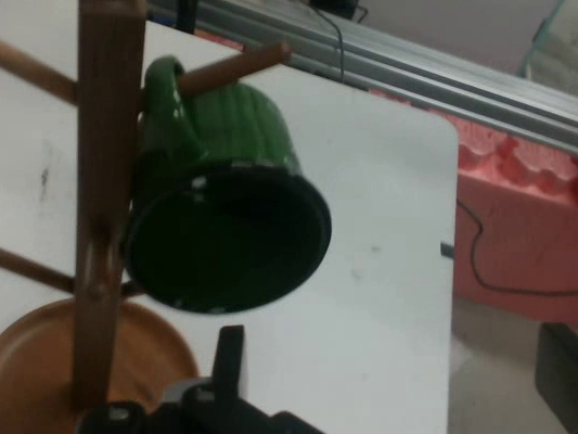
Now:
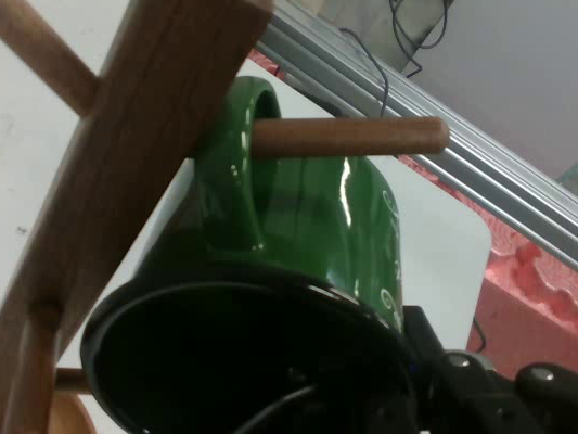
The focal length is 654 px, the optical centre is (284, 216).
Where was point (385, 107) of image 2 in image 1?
[343, 53]
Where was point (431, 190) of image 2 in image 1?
[397, 109]
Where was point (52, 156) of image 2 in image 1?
hidden
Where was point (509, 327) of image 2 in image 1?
[508, 215]
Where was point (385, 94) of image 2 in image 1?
[340, 42]
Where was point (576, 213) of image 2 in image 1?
[533, 96]
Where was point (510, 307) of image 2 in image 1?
[504, 198]
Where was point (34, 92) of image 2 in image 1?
[58, 118]
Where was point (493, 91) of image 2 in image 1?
[436, 13]
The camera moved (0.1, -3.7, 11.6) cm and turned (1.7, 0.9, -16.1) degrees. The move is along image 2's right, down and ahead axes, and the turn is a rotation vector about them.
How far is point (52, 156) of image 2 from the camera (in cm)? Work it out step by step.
Same point in image 1: hidden, so can't triangulate
Depth by eye ≈ 48.3 cm
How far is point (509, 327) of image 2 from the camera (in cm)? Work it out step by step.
Same point in image 1: (508, 215)
Lens distortion: small
Corrected for the turn = (508, 215) rotated by (-1.7, -0.9, 16.1) degrees = (486, 295)
Parallax in y = 295 - 327 = -32 px
Pixels from centre = 295 - 216 = 79 px
Depth = (focal length × move down - pixels from centre × move ahead) / parallax = (654 × (-3.7) - 79 × 11.6) / (-32) = (-2419.8 - 916.4) / (-32) = -3336.2 / (-32) = 104.3 cm
